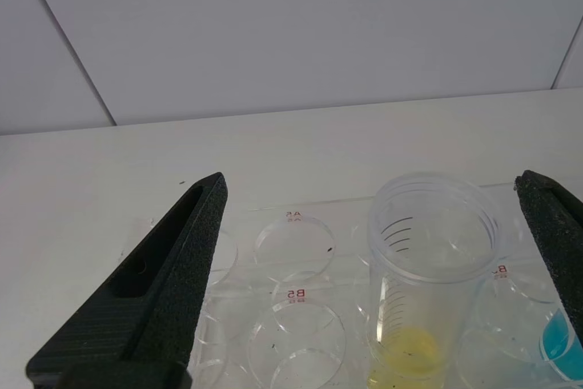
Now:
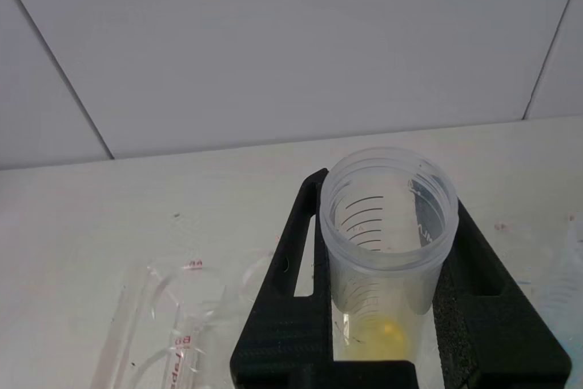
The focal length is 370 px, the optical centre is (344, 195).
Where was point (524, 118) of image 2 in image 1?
[553, 87]
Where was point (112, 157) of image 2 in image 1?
[114, 123]
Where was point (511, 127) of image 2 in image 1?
[539, 97]
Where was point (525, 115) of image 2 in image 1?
[553, 85]
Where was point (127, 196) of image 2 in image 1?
[131, 163]
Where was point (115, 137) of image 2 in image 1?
[119, 102]
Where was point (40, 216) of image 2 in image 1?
[40, 182]
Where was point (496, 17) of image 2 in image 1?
out of view
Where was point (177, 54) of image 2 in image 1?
[184, 8]
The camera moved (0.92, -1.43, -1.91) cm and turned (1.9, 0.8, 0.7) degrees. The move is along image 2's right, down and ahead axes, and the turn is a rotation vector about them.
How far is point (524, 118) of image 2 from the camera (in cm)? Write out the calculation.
Match in image 1: (553, 87)
Lens distortion: small
Without the rotation = (553, 87) rotated by (-1.9, -0.8, -0.7) degrees = (543, 99)
Parallax in x = 543 - 524 = 19 px
Pixels from centre = 543 - 344 = 199 px
Depth = (focal length * move right - pixels from centre * move ahead) / parallax = (370 * 0.92 - 199 * (-1.91)) / 19 = (340.4 - (-380.09)) / 19 = 720.49 / 19 = 37.9 cm
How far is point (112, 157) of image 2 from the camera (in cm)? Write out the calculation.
Match in image 1: (114, 123)
Lens distortion: small
Without the rotation = (114, 123) rotated by (-1.9, -0.8, -0.7) degrees = (107, 138)
Parallax in y = 138 - 157 = -19 px
Pixels from centre = 138 - 195 = -57 px
Depth = (focal length * move down - pixels from centre * move ahead) / parallax = (370 * (-1.43) - (-57) * (-1.91)) / (-19) = (-529.1 - 108.87) / (-19) = -637.97 / (-19) = 33.6 cm
